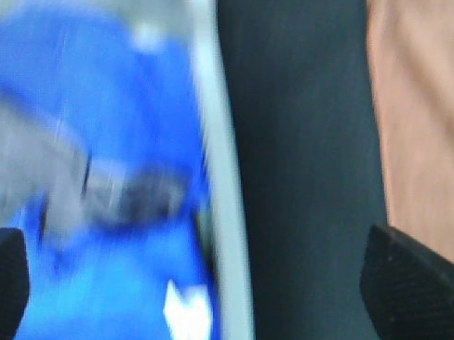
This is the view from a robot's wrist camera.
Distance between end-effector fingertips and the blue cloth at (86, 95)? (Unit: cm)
19.9 centimetres.
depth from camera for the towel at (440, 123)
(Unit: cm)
36.8 centimetres.
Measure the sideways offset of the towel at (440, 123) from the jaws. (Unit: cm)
Right: 19.7 centimetres.
